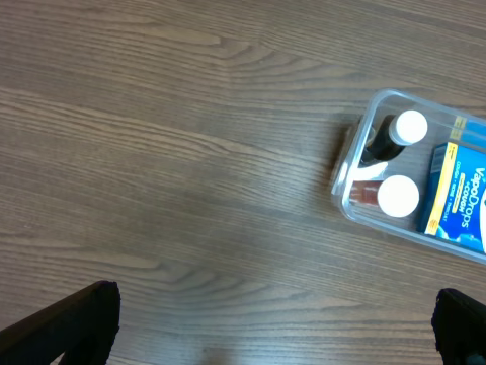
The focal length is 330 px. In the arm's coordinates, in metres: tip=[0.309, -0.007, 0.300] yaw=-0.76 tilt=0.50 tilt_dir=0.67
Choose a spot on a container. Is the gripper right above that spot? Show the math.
Container: pixel (464, 130)
Spot straight below the gripper: (254, 220)
Gap right in the image ≈ 0.228 m
Gap up in the image ≈ 0.105 m
Image right, in the arm's axes = (cos(yaw), sin(yaw)) = (cos(-0.76), sin(-0.76)) = (0.725, -0.689)
Image up, in the arm's axes = (-sin(yaw), cos(yaw)) = (0.689, 0.725)
Move = gap right × image right + gap up × image up = 0.228 × (0.725, -0.689) + 0.105 × (0.689, 0.725) = (0.238, -0.081) m
New position = tip + move = (0.309, -0.007) + (0.238, -0.081) = (0.547, -0.088) m
Length of the move = √(0.238² + (-0.081)²) = 0.251 m
Lined up (within 0.02 m)? 0.251 ≥ 0.02, so no
